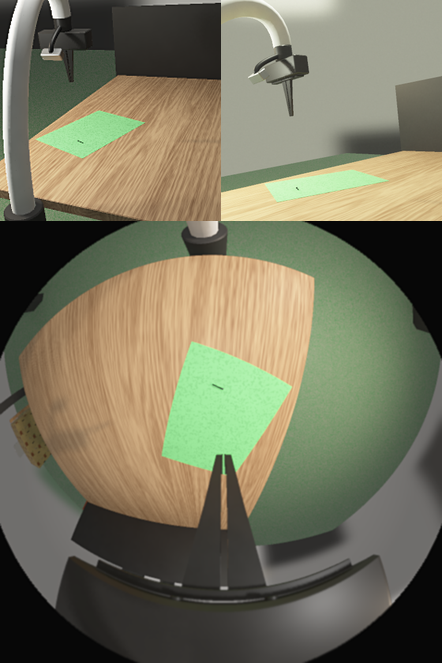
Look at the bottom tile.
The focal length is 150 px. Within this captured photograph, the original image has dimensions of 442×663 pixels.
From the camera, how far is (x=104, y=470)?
472 mm

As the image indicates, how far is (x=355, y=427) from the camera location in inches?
42.30

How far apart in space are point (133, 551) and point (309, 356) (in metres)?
1.652

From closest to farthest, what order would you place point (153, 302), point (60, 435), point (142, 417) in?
1. point (153, 302)
2. point (142, 417)
3. point (60, 435)

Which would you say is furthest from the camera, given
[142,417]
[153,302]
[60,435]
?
[60,435]

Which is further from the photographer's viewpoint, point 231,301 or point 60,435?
point 60,435

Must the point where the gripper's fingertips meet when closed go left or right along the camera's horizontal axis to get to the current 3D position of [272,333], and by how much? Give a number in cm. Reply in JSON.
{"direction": "right", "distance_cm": 9.8}

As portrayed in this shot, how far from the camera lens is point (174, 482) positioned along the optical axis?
48.3cm

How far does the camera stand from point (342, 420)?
3.388ft

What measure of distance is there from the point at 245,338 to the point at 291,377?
0.129 meters

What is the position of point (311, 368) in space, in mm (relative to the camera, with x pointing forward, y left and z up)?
(799, -633, 517)

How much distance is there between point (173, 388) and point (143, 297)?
0.224 m

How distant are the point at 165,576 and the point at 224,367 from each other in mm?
932

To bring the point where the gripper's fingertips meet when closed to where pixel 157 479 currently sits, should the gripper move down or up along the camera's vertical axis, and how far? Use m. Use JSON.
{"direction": "down", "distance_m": 0.122}

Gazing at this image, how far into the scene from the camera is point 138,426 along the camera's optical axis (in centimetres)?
34.7

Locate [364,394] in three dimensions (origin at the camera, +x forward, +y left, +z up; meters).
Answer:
(0.845, -1.354, 0.449)

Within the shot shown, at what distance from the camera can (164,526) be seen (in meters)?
0.744

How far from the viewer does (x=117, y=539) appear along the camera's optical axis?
0.600 metres

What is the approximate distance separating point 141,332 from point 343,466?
2205 mm

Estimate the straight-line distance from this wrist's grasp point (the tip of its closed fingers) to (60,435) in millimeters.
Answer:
742

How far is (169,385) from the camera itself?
0.284 metres

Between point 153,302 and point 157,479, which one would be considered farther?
point 157,479

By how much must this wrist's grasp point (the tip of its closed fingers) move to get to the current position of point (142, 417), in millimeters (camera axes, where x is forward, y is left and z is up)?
(202, 201, 75)

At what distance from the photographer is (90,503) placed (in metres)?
0.731

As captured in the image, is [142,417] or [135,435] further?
[135,435]

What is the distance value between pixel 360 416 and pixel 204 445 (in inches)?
62.80

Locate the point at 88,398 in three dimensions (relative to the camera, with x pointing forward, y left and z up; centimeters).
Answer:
(28.4, 37.8, 12.5)
